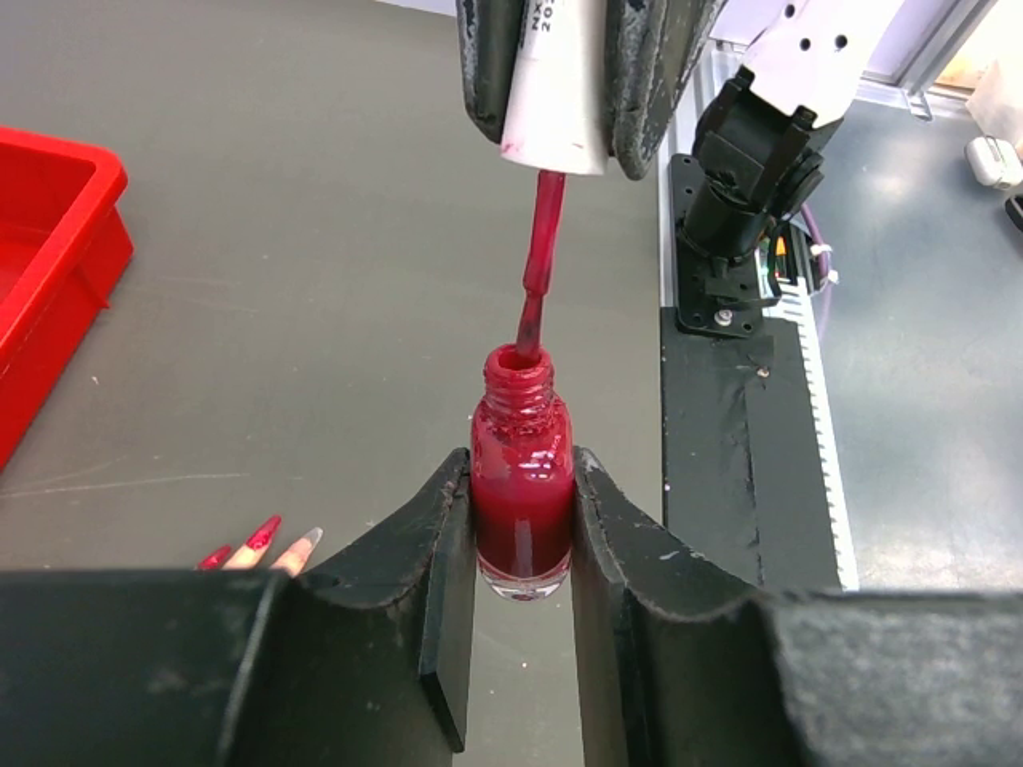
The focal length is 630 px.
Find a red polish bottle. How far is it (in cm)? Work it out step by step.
Pixel: (523, 480)
Opposite edges: (472, 472), (573, 472)
Apparent span = 573 − 472 = 101 px
Real span ≈ 1.9 cm
Depth = focal length × real span ÷ apparent span = 630 × 1.9 ÷ 101 = 11.9 cm
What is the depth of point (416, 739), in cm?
7.1
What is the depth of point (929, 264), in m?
0.56
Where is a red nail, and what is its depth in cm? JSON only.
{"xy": [261, 539], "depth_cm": 34.7}
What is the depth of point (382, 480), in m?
0.39
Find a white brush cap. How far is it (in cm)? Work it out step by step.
Pixel: (555, 103)
Opposite edges: (512, 87), (603, 87)
Apparent span = 603 − 512 = 91 px
Real span ≈ 1.3 cm
Depth = focal length × real span ÷ apparent span = 630 × 1.3 ÷ 91 = 9.0 cm
